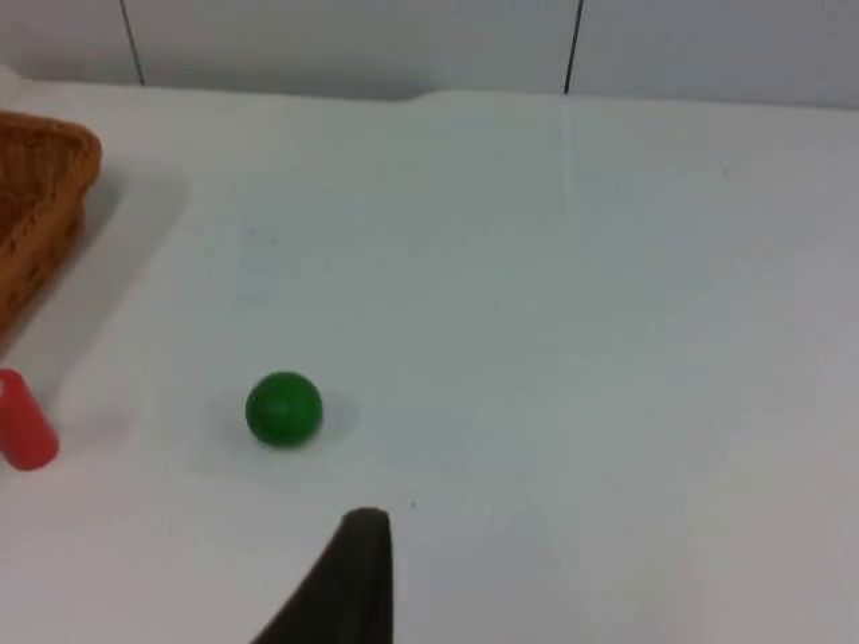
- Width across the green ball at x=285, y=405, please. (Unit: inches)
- Roughly 1.7in.
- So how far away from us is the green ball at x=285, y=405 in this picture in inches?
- Close to 18.3in.
